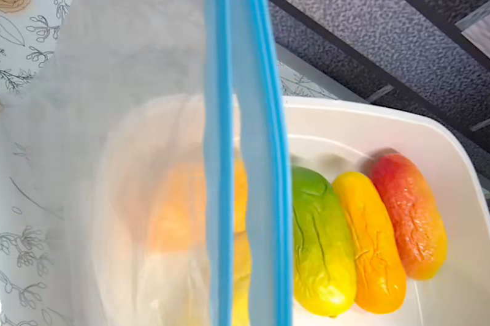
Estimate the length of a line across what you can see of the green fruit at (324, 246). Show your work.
Physical size ≈ 10.2 cm
Edge pixels: (323, 176), (326, 315)
Size in pixels = √((326 − 323)² + (315 − 176)²) = 139 px
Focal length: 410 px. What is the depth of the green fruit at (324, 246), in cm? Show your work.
Depth = focal length × physical size ÷ size in pixels = 410 × 10.2 ÷ 139 = 30.1 cm
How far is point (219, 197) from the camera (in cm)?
7.9
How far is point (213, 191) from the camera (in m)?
0.084
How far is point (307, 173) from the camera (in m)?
0.338
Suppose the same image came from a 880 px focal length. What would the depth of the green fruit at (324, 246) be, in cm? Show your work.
Depth = focal length × physical size ÷ size in pixels = 880 × 10.2 ÷ 139 = 64.6 cm
